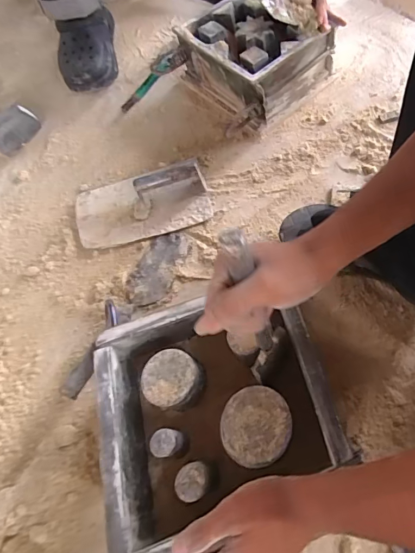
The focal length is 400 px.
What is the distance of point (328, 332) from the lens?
59.3cm

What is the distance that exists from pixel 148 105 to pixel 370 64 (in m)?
0.49

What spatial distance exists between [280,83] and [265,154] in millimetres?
141

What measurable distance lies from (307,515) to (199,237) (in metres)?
0.43

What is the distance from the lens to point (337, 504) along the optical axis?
331mm

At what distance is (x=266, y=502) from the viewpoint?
15.07 inches

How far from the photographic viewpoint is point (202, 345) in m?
0.58

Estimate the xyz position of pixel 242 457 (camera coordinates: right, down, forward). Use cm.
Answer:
(4.3, 17.5, 44.9)

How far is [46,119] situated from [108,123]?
0.14 meters

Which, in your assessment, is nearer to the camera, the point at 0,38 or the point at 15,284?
the point at 15,284

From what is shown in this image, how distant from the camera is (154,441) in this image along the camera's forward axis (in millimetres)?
476

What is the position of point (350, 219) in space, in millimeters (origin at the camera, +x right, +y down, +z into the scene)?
(125, -50, 327)

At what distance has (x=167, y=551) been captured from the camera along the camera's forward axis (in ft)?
1.45

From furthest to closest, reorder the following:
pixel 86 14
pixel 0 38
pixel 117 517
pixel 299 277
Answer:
1. pixel 0 38
2. pixel 86 14
3. pixel 117 517
4. pixel 299 277

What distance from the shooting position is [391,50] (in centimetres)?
76.6

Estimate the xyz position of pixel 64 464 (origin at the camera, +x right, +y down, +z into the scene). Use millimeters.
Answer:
(-163, 219, 602)

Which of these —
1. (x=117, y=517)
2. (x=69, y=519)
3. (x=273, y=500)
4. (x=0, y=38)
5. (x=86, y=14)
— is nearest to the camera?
(x=273, y=500)

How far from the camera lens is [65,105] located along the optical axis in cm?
89.1

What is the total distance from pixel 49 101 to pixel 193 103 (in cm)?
33.2

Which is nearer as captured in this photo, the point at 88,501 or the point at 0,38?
the point at 88,501

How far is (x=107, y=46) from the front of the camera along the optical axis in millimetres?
838

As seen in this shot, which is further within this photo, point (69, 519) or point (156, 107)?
point (156, 107)

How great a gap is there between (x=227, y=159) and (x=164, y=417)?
441mm
